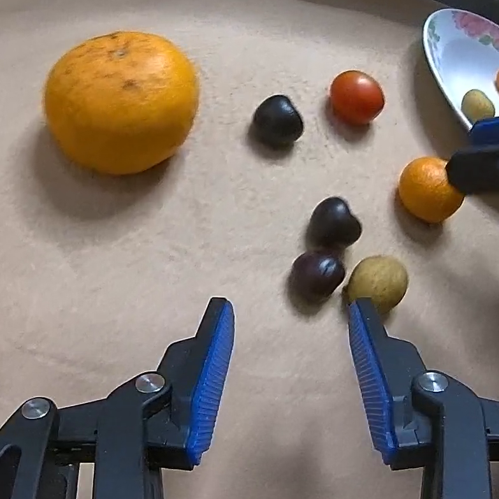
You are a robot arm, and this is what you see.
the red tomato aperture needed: 3 centimetres
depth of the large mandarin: 13 centimetres
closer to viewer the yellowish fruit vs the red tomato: The yellowish fruit
